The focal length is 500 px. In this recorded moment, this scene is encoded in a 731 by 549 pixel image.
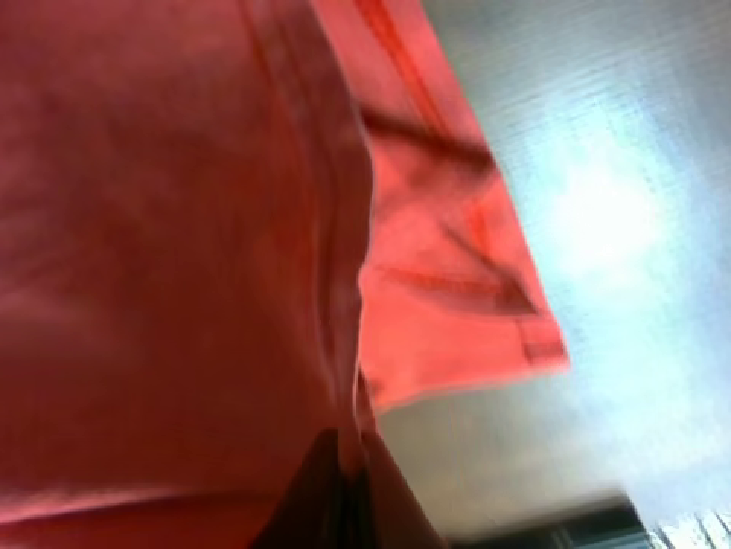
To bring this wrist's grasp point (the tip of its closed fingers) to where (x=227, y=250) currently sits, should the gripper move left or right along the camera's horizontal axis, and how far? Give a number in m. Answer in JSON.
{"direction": "left", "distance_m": 0.042}

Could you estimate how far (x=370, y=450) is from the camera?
0.082m

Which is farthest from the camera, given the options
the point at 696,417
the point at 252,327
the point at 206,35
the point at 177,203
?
the point at 696,417

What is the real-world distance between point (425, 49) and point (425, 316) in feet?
0.320

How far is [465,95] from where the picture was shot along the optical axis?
0.477ft

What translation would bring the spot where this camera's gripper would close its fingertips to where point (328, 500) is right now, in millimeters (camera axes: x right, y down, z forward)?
(-1, -5, -30)

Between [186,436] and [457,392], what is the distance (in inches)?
4.78

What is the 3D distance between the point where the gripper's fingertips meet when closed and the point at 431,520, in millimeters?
256

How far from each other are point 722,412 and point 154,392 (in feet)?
0.935

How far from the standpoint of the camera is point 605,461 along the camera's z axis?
290mm

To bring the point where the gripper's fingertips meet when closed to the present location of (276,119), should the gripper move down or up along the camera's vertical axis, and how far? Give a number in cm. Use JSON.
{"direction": "up", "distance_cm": 7.9}

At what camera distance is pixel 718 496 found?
336 millimetres

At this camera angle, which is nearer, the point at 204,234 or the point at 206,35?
the point at 206,35

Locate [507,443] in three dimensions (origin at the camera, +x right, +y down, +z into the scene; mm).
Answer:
(76, 90, 267)

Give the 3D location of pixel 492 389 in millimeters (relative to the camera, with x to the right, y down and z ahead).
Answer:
(60, 54, 236)

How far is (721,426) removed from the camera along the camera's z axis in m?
0.278

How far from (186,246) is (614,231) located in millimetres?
152

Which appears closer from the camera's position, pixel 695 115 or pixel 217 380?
pixel 695 115

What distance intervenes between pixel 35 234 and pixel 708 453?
0.360m

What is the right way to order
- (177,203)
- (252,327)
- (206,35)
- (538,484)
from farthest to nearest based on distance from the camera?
(538,484)
(252,327)
(177,203)
(206,35)

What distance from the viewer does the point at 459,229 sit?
0.172 meters

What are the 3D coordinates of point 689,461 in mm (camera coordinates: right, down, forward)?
(193, 111, 301)

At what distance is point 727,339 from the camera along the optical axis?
23.1cm

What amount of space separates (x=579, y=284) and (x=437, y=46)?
0.367 ft

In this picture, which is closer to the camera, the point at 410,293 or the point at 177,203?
the point at 177,203

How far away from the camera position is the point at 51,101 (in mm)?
131

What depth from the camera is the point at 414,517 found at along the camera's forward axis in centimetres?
6.1
